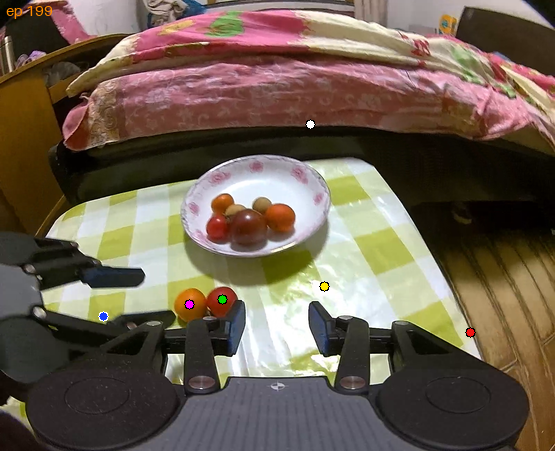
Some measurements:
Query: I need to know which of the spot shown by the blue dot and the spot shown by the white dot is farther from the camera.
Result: spot shown by the white dot
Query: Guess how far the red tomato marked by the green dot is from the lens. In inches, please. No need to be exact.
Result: 9
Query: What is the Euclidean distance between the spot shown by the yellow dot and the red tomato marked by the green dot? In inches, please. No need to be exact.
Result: 4
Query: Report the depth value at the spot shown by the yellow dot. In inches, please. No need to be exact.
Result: 10
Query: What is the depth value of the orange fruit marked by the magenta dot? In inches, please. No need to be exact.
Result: 9
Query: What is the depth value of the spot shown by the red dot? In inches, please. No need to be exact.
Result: 8
